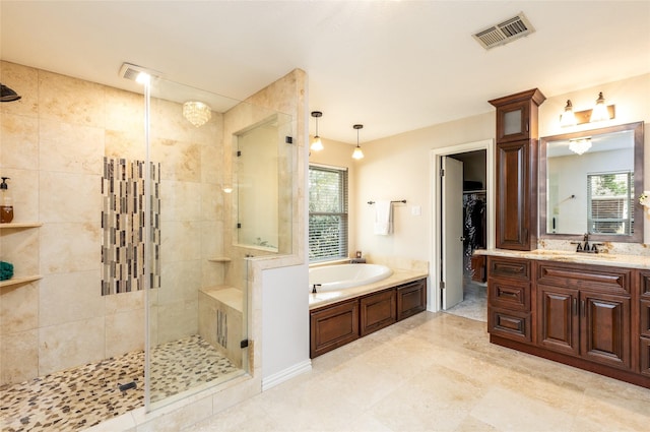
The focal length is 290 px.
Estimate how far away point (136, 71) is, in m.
2.523
